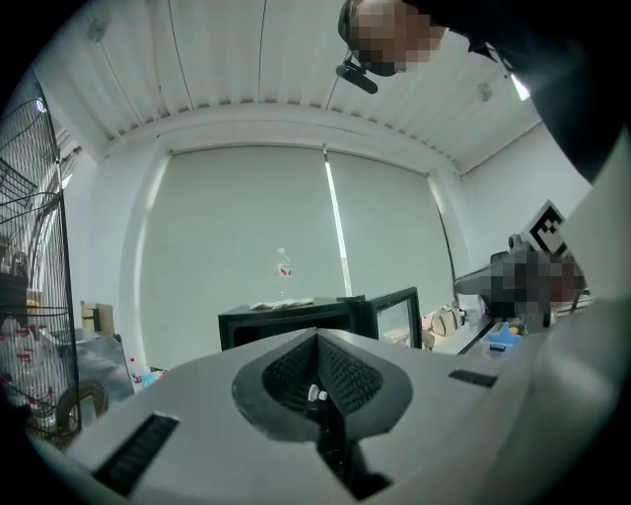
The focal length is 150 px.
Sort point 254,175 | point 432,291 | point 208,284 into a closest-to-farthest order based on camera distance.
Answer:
1. point 208,284
2. point 254,175
3. point 432,291

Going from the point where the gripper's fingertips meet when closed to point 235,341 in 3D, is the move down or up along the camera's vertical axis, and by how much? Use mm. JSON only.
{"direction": "down", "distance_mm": 168}

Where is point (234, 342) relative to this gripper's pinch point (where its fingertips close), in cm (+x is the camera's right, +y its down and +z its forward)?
(-21.2, 16.8, 20.5)

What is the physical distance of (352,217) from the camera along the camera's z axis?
1378mm

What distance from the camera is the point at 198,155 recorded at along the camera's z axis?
1.173 metres

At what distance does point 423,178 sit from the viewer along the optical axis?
1901 mm

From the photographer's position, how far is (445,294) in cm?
151.8

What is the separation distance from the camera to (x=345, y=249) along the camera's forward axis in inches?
50.70

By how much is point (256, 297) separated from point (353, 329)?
33.57 inches

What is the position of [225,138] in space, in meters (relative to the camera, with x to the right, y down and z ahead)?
(-0.958, -1.246, 1.198)

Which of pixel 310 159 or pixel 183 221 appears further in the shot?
pixel 310 159

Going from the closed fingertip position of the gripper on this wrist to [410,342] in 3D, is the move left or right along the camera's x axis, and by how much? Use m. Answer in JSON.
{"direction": "right", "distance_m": 0.411}

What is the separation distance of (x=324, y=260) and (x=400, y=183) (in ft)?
4.997

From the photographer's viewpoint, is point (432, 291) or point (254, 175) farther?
point (432, 291)

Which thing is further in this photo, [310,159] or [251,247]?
[310,159]

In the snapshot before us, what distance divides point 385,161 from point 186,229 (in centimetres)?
238.7

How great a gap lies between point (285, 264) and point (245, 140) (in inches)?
61.24

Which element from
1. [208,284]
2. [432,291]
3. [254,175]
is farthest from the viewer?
[432,291]

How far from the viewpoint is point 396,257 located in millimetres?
1412

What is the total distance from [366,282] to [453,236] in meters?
1.637

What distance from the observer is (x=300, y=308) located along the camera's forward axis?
38.5 cm

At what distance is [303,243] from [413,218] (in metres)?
1.418

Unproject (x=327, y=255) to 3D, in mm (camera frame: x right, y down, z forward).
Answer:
(107, 8, 1234)

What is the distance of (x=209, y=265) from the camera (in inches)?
39.63

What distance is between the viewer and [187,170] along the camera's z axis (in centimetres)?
111.3

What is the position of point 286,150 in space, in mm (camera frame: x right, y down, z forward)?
(-310, -1138, 1401)

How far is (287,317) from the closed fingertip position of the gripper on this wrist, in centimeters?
29.3
